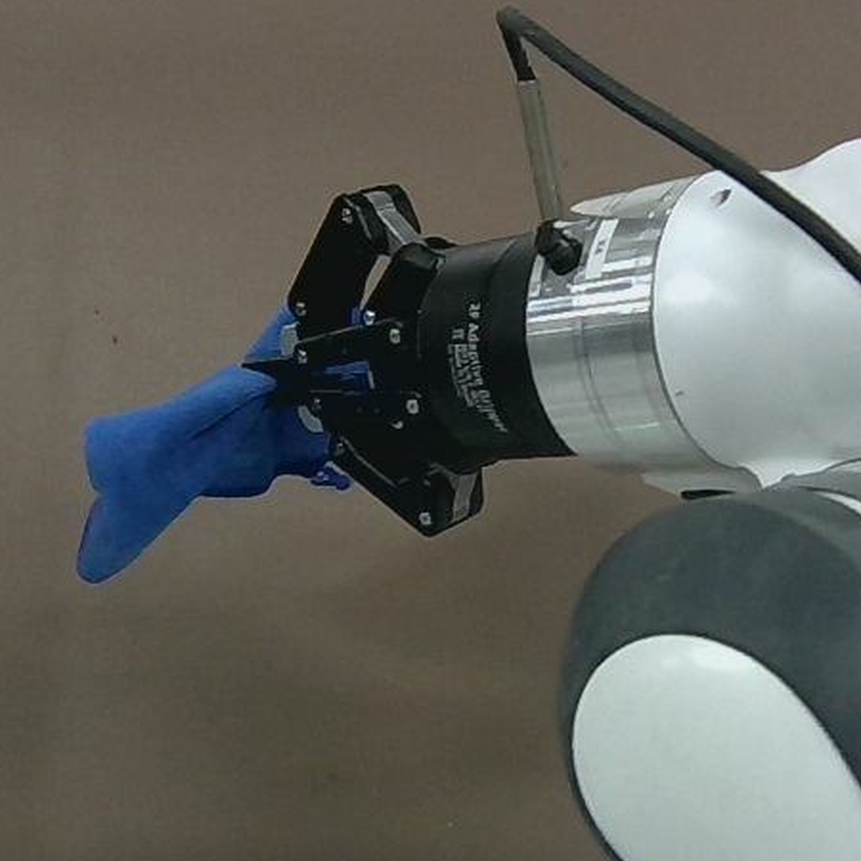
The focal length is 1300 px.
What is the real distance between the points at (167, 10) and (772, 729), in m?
0.786
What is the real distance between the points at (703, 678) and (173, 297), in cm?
68.4
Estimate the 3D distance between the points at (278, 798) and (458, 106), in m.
0.472
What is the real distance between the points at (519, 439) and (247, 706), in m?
0.484
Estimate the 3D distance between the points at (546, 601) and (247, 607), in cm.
19.4
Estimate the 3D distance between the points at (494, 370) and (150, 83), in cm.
58.6
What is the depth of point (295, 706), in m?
0.842
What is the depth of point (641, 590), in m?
0.282
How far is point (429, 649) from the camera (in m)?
0.843
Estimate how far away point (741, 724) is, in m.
0.261
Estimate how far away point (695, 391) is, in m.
0.355
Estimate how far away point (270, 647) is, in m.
0.844
